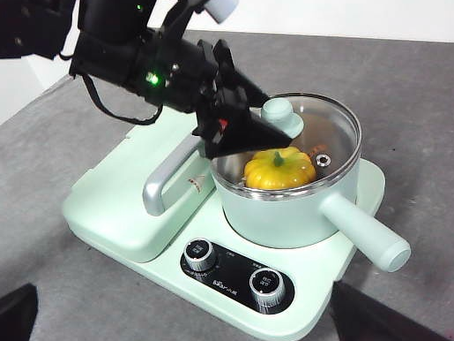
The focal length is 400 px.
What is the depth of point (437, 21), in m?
0.677
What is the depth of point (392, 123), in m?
0.593
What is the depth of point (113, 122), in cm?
81.0
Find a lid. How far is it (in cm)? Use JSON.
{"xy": [330, 137], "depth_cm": 42.5}
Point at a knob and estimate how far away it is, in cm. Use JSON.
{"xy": [265, 283], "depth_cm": 39.3}
